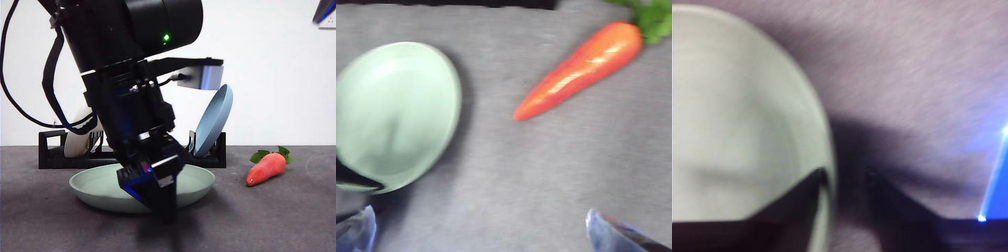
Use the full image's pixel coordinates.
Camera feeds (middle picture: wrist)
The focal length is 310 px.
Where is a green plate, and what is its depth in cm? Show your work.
Pixel: (389, 110)
Endpoints: (376, 193), (397, 42)
Apparent size = √((397 − 376)² + (193 − 42)²) = 152 px
True size ≈ 20.0 cm
Distance = focal length × true size ÷ apparent size = 310 × 20.0 ÷ 152 = 40.8 cm
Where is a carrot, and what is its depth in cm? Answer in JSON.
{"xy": [581, 63], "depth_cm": 30.9}
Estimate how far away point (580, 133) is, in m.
0.320
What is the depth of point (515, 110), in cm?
35.2
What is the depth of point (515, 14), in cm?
39.0
